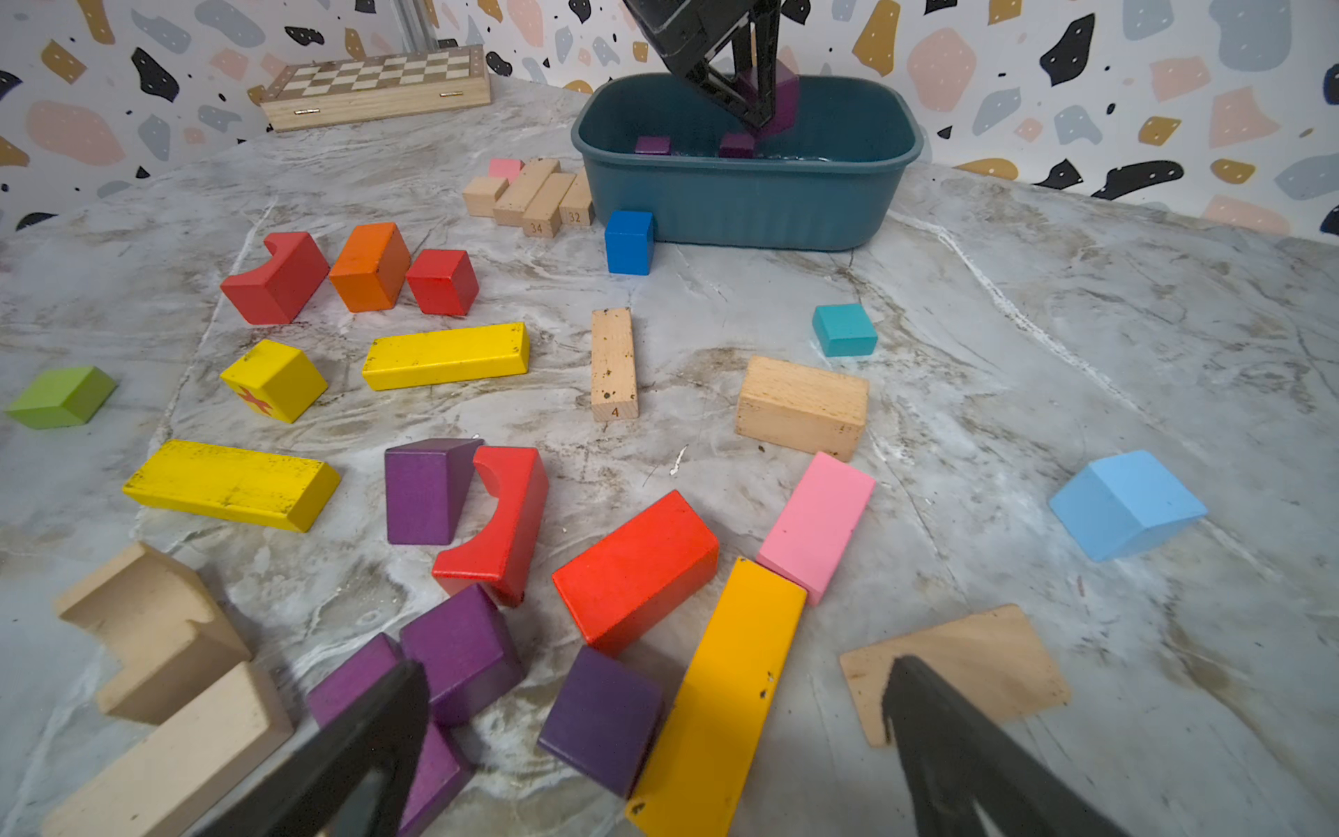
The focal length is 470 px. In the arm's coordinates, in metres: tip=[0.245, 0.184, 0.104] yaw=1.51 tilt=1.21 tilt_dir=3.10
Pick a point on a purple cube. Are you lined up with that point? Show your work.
Purple cube: at (597, 734)
Going straight down, the gripper lands at: (672, 758)
Gap right in the picture ~ -0.022 m
Gap up in the picture ~ 0.004 m
Picture right, in the arm's axes = (cos(yaw), sin(yaw)) = (cos(1.51), sin(1.51)) = (0.061, 0.998)
Picture up, in the arm's axes = (-sin(yaw), cos(yaw)) = (-0.998, 0.061)
Move = gap right * picture right + gap up * picture up = -0.022 * (0.061, 0.998) + 0.004 * (-0.998, 0.061) = (-0.005, -0.022) m
Target = tip + move = (0.245, 0.184) + (-0.005, -0.022) = (0.240, 0.162) m
Length of the move = sqrt((-0.005)**2 + (-0.022)**2) = 0.023 m
Lined up (within 0.02 m)? 0.023 >= 0.02, so no
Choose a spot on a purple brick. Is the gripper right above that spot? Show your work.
Purple brick: at (429, 469)
Going straight down, the gripper lands at: (672, 758)
Gap right in the picture ~ -0.108 m
Gap up in the picture ~ 0.100 m
Picture right, in the arm's axes = (cos(yaw), sin(yaw)) = (cos(1.51), sin(1.51)) = (0.061, 0.998)
Picture up, in the arm's axes = (-sin(yaw), cos(yaw)) = (-0.998, 0.061)
Move = gap right * picture right + gap up * picture up = -0.108 * (0.061, 0.998) + 0.100 * (-0.998, 0.061) = (-0.106, -0.102) m
Target = tip + move = (0.245, 0.184) + (-0.106, -0.102) = (0.139, 0.082) m
Length of the move = sqrt((-0.106)**2 + (-0.102)**2) = 0.147 m
Lined up (within 0.02 m)? 0.147 >= 0.02, so no
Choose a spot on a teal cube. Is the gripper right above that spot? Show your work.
Teal cube: at (844, 326)
Going straight down, the gripper lands at: (672, 758)
Gap right in the picture ~ 0.103 m
Gap up in the picture ~ 0.198 m
Picture right, in the arm's axes = (cos(yaw), sin(yaw)) = (cos(1.51), sin(1.51)) = (0.061, 0.998)
Picture up, in the arm's axes = (-sin(yaw), cos(yaw)) = (-0.998, 0.061)
Move = gap right * picture right + gap up * picture up = 0.103 * (0.061, 0.998) + 0.198 * (-0.998, 0.061) = (-0.191, 0.115) m
Target = tip + move = (0.245, 0.184) + (-0.191, 0.115) = (0.054, 0.299) m
Length of the move = sqrt((-0.191)**2 + 0.115**2) = 0.223 m
Lined up (within 0.02 m)? 0.223 >= 0.02, so no
